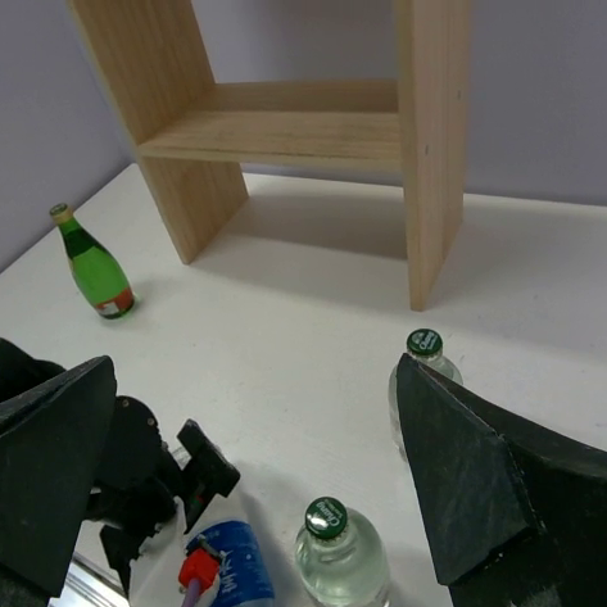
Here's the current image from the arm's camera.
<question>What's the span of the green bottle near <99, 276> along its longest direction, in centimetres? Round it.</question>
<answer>18 centimetres</answer>
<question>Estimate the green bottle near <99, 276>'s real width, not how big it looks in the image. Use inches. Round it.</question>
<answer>2 inches</answer>
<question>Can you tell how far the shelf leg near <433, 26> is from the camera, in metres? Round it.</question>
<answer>0.46 metres</answer>
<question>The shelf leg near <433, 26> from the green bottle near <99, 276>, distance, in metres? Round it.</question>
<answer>0.52 metres</answer>
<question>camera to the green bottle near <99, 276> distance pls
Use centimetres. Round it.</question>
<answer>73 centimetres</answer>
